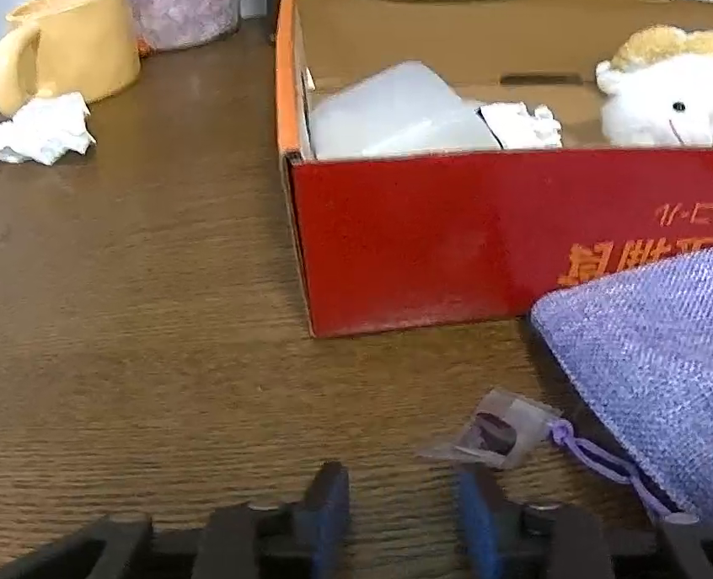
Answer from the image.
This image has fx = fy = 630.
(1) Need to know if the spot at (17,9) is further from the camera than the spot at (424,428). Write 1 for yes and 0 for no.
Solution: 1
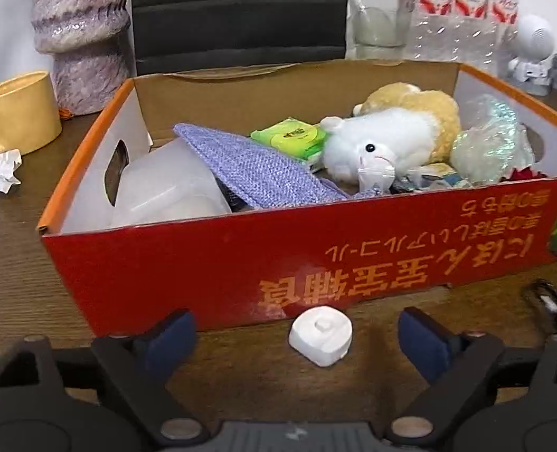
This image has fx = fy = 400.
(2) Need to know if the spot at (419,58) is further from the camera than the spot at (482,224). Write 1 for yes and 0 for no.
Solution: 1
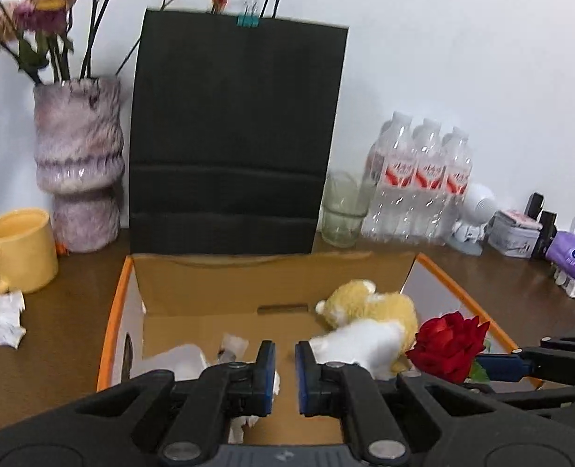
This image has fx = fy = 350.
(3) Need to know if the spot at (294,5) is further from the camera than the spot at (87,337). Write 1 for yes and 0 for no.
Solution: 1
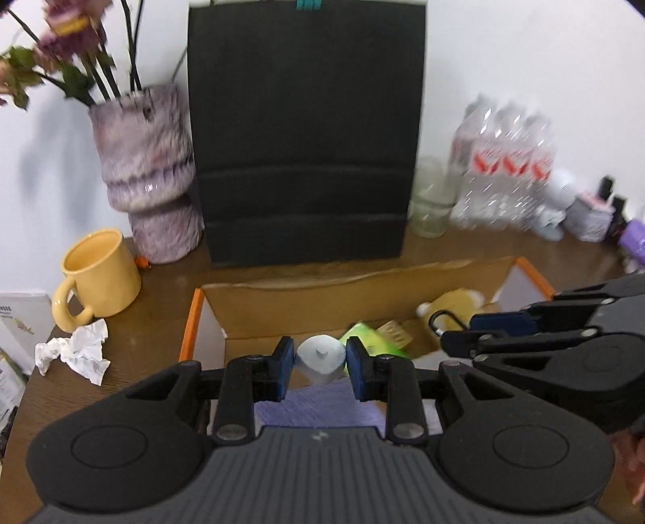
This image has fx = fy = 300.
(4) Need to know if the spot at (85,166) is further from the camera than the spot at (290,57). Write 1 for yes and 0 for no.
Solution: 1
